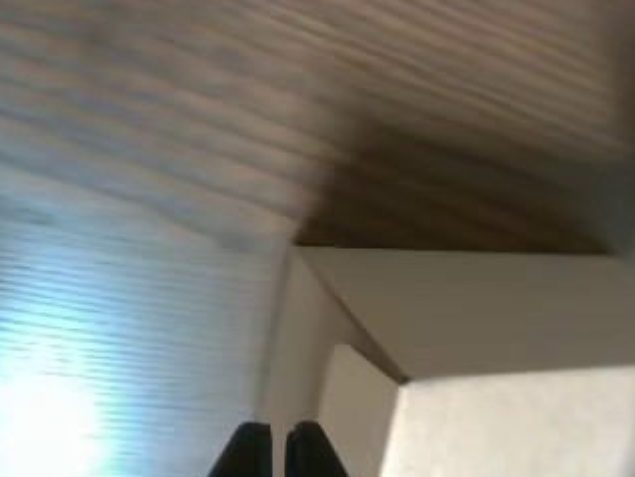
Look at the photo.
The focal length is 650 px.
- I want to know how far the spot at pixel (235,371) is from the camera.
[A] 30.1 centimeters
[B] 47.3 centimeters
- A
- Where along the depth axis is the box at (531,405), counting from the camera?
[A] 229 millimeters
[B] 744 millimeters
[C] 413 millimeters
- A
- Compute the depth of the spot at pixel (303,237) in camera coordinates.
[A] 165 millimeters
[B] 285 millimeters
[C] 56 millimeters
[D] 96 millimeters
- B
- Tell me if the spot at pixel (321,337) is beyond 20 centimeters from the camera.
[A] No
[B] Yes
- B
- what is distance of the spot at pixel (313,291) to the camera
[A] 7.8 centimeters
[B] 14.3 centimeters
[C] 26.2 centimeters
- C
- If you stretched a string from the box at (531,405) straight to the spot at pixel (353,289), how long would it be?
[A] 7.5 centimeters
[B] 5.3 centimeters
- A
